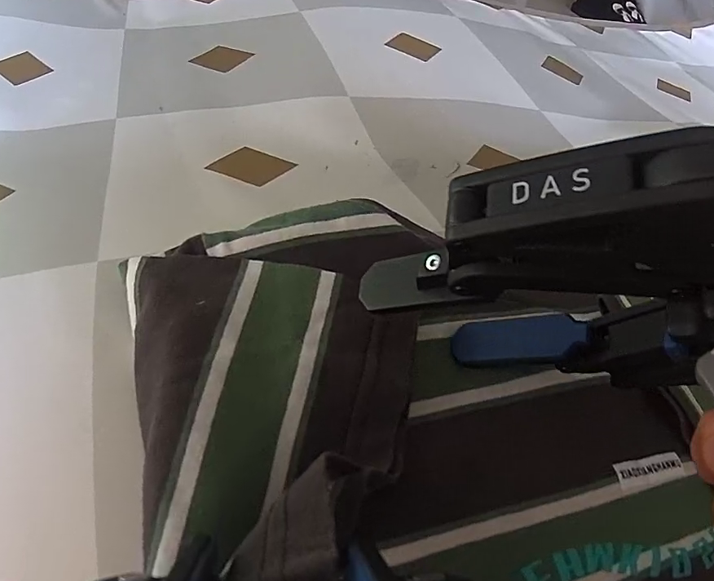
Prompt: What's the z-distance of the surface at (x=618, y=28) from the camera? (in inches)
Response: about 29.8 inches

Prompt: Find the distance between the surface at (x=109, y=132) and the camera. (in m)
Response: about 0.388 meters

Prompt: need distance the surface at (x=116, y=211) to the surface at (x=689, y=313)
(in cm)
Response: about 27.4 centimeters

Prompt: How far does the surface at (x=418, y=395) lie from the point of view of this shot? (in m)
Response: about 0.227 meters

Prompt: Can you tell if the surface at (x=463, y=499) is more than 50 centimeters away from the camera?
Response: no

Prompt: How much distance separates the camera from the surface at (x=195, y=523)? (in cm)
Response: about 16.5 centimeters

